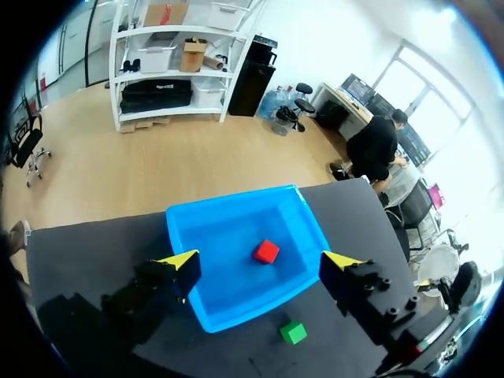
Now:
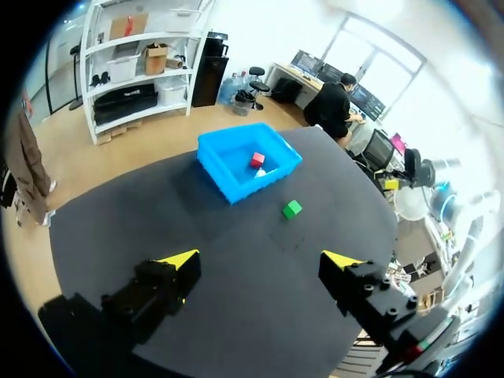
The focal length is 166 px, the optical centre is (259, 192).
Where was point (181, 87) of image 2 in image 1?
[218, 91]
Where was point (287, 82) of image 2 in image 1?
[334, 106]
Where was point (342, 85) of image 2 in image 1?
[392, 122]
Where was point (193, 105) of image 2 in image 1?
[229, 113]
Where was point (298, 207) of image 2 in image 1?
[302, 333]
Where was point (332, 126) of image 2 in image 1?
[373, 165]
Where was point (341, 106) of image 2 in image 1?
[388, 147]
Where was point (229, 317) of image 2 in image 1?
out of view
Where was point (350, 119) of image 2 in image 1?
[394, 162]
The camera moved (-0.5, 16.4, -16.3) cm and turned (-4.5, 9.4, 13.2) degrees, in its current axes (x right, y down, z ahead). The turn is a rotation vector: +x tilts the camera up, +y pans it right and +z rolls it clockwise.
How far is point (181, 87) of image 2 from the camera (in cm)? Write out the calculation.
Match in image 1: (218, 91)
Lens distortion: too large to triangulate
Depth by eye ≈ 129.1 cm
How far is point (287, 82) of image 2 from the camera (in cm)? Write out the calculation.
Match in image 1: (334, 106)
Lens distortion: too large to triangulate
Depth by eye ≈ 234.5 cm
